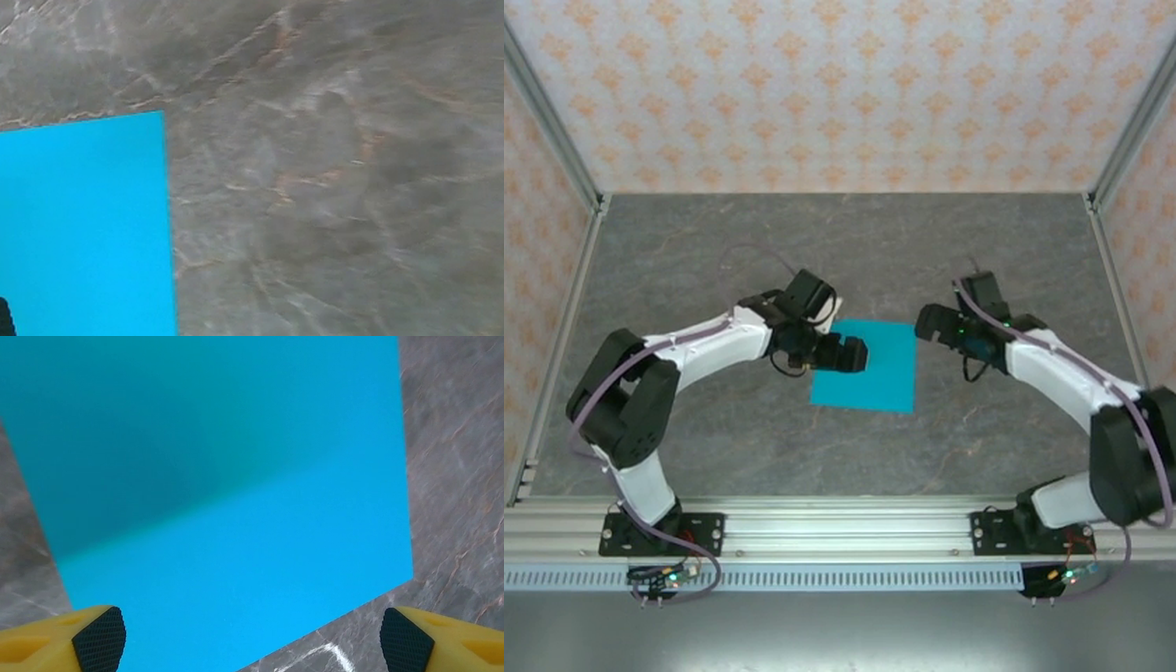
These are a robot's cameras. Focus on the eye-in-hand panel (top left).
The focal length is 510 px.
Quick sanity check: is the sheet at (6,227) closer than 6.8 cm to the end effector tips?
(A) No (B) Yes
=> (A) No
